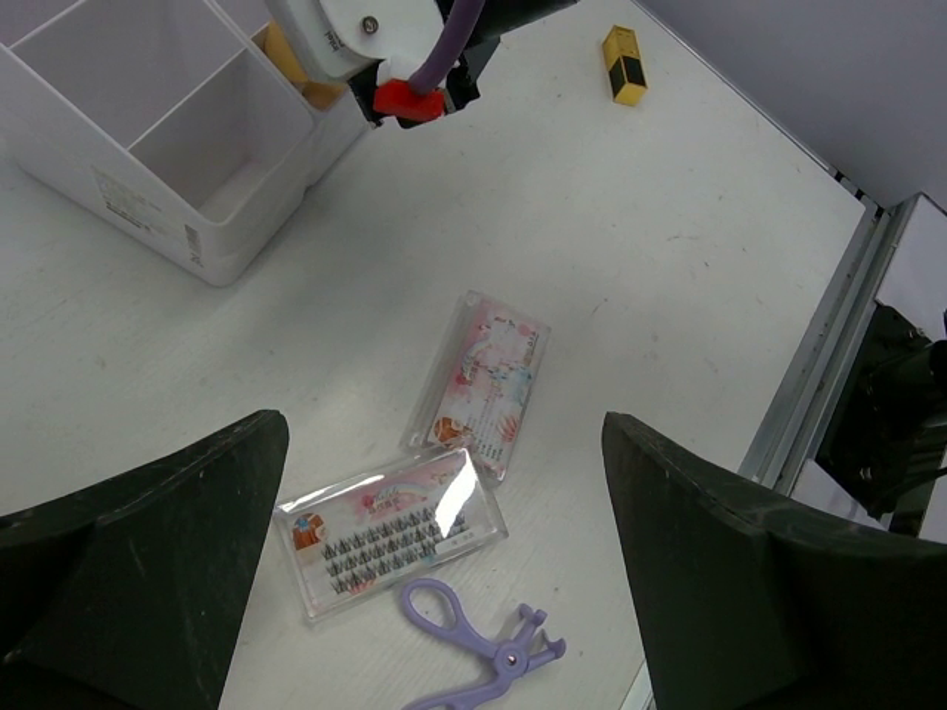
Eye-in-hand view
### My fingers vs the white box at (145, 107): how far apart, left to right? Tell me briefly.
Around 7.3 inches to the left.

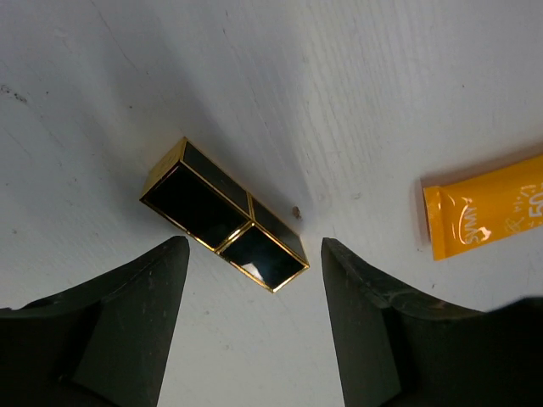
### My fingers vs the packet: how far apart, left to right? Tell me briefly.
Around 4.0 inches to the right.

